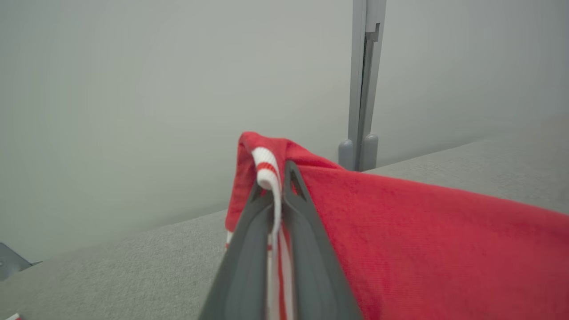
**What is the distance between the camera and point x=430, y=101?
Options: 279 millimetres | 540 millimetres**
540 millimetres

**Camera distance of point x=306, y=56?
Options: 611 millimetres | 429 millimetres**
429 millimetres

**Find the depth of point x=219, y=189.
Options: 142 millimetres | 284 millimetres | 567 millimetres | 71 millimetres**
567 millimetres

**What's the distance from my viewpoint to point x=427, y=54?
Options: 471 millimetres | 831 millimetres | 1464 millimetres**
471 millimetres

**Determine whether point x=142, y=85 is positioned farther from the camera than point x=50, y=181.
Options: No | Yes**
No

